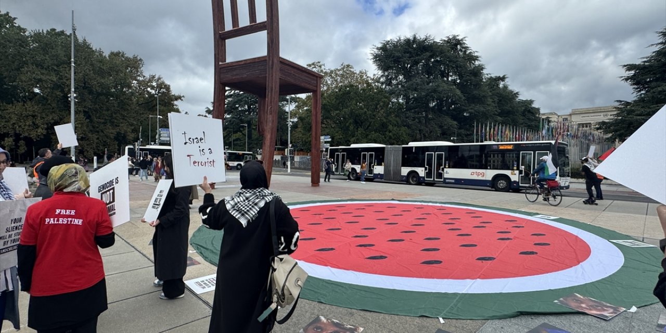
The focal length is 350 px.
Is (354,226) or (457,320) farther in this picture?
(354,226)

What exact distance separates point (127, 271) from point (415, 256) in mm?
4059

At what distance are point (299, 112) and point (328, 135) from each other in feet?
29.0

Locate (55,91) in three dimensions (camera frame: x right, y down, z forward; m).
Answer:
(-28.05, -7.60, 35.12)

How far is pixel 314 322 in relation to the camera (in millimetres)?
3195

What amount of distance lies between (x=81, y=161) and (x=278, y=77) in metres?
23.4

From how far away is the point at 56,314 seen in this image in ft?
7.04

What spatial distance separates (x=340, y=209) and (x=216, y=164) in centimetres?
672

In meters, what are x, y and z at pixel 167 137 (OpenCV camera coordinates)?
(-18.36, -3.21, 38.62)

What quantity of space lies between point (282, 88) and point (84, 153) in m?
31.9

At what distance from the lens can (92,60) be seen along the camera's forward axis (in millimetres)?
37688

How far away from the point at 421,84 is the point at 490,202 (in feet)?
106

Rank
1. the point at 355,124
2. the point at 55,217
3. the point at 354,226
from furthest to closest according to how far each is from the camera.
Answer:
the point at 355,124
the point at 354,226
the point at 55,217

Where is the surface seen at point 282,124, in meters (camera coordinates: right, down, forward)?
(-8.16, -6.89, 56.50)

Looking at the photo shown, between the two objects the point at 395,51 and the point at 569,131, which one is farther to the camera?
the point at 395,51

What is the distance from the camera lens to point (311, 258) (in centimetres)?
521

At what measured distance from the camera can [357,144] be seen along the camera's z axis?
84.6ft

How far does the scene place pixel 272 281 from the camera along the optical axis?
7.43ft

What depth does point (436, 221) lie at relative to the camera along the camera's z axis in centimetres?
824

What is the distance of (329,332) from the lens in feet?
9.86

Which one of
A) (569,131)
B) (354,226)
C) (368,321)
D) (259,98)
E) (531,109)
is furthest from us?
(531,109)

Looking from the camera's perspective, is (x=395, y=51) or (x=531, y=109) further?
(x=531, y=109)

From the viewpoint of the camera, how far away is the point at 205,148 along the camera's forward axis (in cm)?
354
